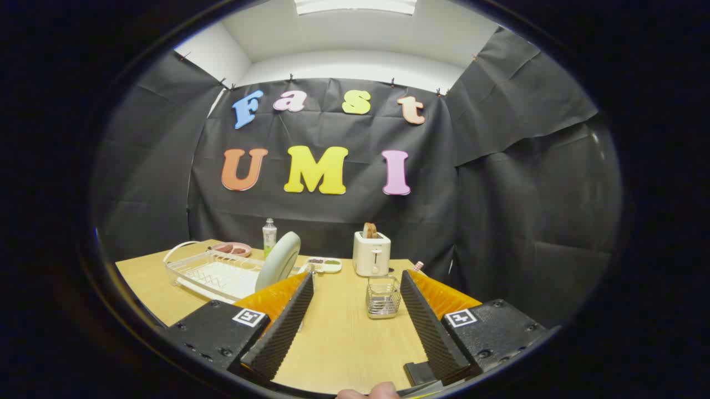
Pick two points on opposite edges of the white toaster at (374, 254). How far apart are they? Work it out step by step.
Physical size ≈ 13.5 cm
Edge pixels: (352, 253), (389, 255)
Size in the image = √((389 - 352)² + (255 - 253)²) = 37 px
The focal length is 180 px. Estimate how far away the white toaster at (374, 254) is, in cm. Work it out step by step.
Distance = focal length · physical size / size in the image = 180 · 13.5 / 37 = 65.7 cm
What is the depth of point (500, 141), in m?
0.619
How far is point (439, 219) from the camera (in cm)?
101.3
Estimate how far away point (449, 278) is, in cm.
95.7
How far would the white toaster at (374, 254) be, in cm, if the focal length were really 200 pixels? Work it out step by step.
Distance = focal length · physical size / size in the image = 200 · 13.5 / 37 = 73.0 cm
